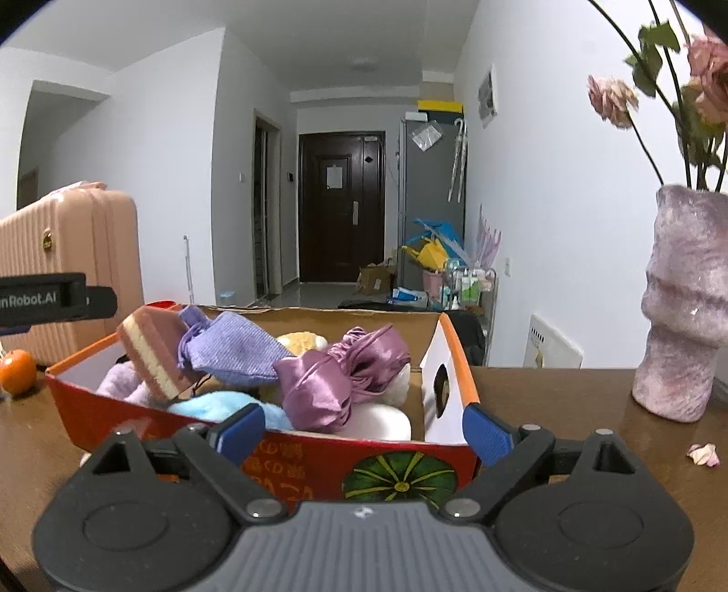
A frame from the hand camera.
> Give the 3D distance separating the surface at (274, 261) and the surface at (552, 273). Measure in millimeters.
It's about 3265 millimeters.
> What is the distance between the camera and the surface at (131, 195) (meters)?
Roughly 2.305 meters from the viewpoint.
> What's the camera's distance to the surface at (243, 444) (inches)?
It's 4.0 inches away.
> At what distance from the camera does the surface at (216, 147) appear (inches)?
88.5 inches, roughly.
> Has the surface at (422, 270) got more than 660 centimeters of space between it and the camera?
nope
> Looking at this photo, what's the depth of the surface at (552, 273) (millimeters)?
It's roughly 1056 millimeters from the lens.
